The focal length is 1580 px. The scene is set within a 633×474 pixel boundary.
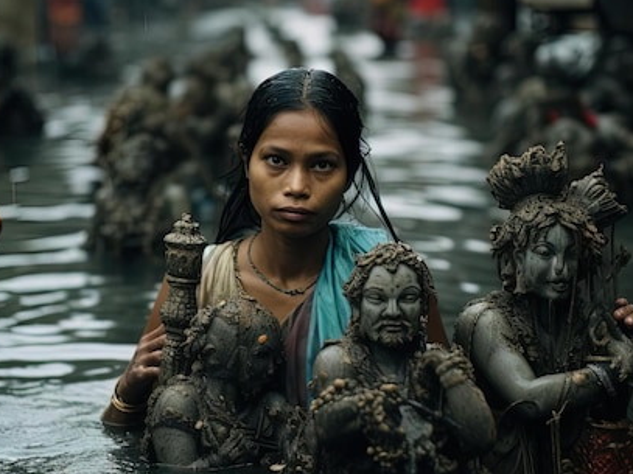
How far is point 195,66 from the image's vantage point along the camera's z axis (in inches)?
639

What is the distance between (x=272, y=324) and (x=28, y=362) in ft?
9.00

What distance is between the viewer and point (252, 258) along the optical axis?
5.97 metres

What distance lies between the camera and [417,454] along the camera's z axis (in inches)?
201

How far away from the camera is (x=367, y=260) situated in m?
5.27

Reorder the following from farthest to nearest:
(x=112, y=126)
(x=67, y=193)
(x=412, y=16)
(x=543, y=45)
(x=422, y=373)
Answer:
1. (x=412, y=16)
2. (x=543, y=45)
3. (x=67, y=193)
4. (x=112, y=126)
5. (x=422, y=373)

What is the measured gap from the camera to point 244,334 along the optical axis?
5.55 meters

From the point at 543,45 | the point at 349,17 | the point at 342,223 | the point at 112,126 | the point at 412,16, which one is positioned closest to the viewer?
the point at 342,223

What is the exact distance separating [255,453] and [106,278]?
181 inches

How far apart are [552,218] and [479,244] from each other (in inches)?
227

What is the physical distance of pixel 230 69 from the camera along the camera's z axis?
1760cm

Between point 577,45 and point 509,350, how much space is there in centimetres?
1466

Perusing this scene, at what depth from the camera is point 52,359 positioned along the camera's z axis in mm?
8114

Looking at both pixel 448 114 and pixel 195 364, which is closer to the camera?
pixel 195 364

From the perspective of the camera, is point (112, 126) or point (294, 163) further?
point (112, 126)

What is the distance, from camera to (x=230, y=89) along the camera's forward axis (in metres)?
15.8

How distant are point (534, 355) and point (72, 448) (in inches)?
78.1

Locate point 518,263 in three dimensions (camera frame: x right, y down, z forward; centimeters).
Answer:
(71, 9, 559)

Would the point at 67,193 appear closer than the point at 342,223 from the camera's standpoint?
No

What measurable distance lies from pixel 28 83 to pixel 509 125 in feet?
38.4

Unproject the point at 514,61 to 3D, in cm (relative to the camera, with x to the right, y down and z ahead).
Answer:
(250, -223, 2013)

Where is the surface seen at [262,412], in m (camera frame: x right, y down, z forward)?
(-0.20, 0.64, 5.78)

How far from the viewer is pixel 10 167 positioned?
1571 cm
